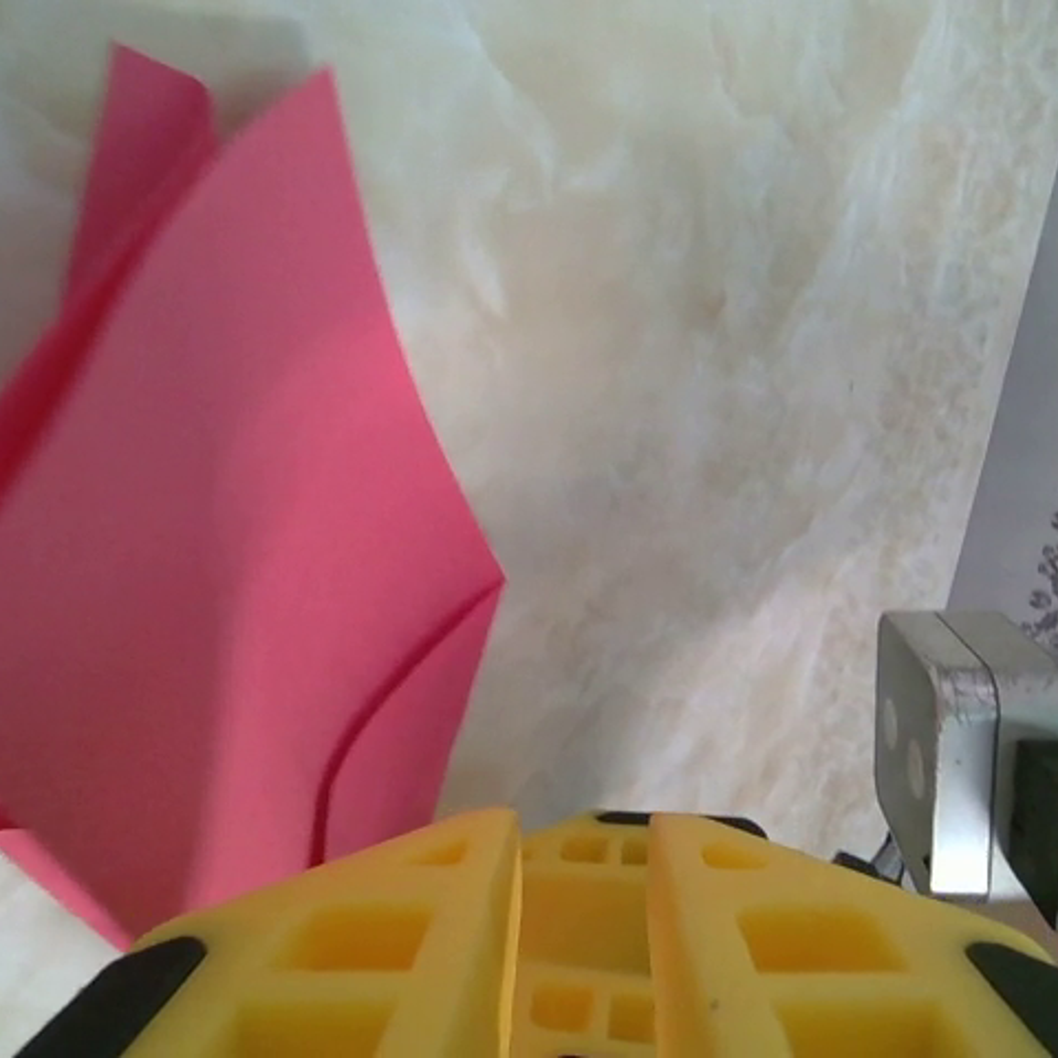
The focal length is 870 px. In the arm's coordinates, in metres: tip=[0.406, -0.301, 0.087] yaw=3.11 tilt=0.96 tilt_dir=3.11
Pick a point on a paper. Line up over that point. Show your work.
Paper: pixel (199, 574)
Where the gripper would land: (212, 650)
Gap right in the image ≈ 0.000 m
Gap up in the image ≈ 0.012 m
Image right, in the arm's axes = (cos(yaw), sin(yaw)) = (cos(3.11), sin(3.11)) = (-1.000, 0.032)
Image up, in the arm's axes = (-sin(yaw), cos(yaw)) = (-0.032, -1.000)
Move = gap right × image right + gap up × image up = 0.000 × (-1.000, 0.032) + 0.012 × (-0.032, -1.000) = (0.000, -0.012) m
Goal = tip + move = (0.406, -0.301) + (0.000, -0.012) = (0.406, -0.313) m
Distance to move = √(0.000² + (-0.012)²) = 0.012 m
Already lined up (within 0.02 m)? 0.012 < 0.02, so yes
